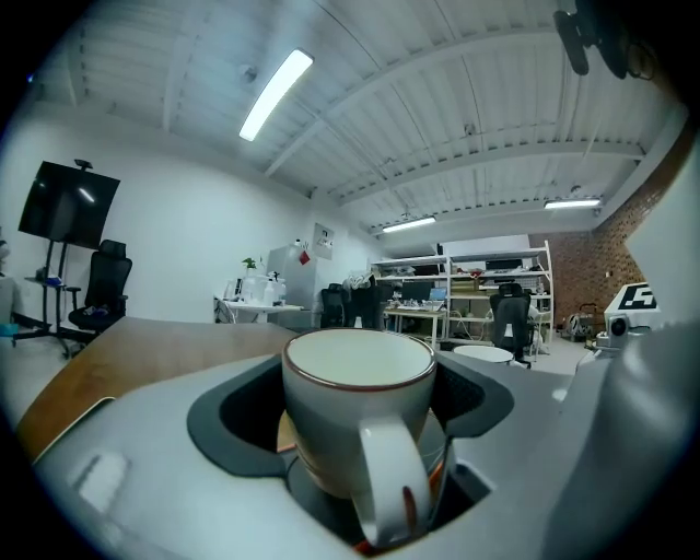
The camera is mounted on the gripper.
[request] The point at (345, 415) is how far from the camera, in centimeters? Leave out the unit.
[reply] 6.0
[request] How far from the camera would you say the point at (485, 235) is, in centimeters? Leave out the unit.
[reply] 314.0
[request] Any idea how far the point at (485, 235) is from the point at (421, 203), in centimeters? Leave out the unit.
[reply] 168.6
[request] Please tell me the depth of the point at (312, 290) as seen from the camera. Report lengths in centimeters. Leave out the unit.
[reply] 234.1
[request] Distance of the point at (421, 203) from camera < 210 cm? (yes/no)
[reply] no
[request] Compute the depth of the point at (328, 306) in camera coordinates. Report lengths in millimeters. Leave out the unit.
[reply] 2691
